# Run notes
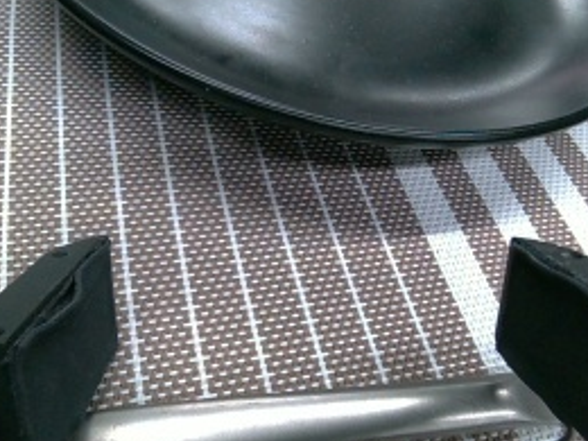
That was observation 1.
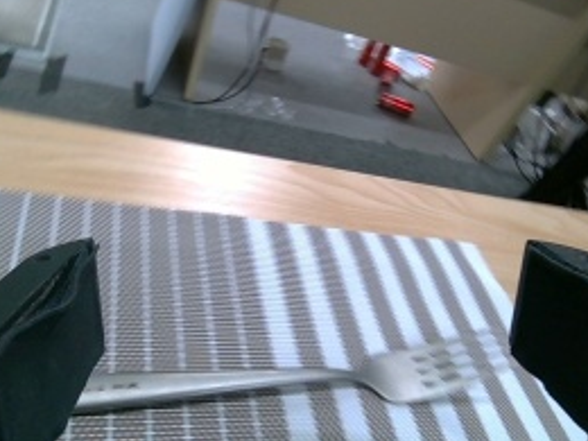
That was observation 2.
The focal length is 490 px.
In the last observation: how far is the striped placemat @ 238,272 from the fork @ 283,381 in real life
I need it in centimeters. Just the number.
5.5
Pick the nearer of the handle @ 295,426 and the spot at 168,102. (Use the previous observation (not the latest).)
handle @ 295,426
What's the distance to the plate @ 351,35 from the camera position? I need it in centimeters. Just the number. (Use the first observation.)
16.4
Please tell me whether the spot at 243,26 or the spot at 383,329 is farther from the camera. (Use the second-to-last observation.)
spot at 243,26
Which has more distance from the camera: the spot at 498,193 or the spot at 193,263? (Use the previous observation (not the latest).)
spot at 498,193
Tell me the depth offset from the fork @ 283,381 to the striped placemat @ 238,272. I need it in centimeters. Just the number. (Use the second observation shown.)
3.2
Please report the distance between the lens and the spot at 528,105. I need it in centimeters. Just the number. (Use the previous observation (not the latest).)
14.1
